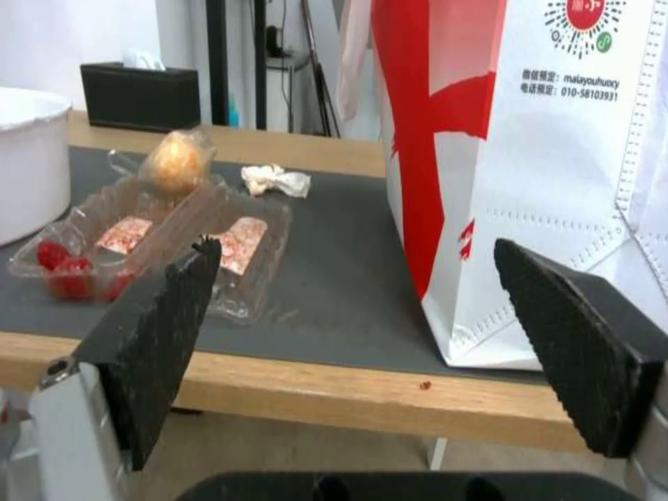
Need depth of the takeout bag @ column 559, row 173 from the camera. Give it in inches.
Roughly 9.2in.
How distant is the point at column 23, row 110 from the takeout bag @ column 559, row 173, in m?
0.613m
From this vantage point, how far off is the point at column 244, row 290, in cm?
I'd say 33.5cm.
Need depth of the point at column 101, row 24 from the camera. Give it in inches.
31.8in or so.
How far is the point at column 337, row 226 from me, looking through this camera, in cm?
46.2cm, roughly.
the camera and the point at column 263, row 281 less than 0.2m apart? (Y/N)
N
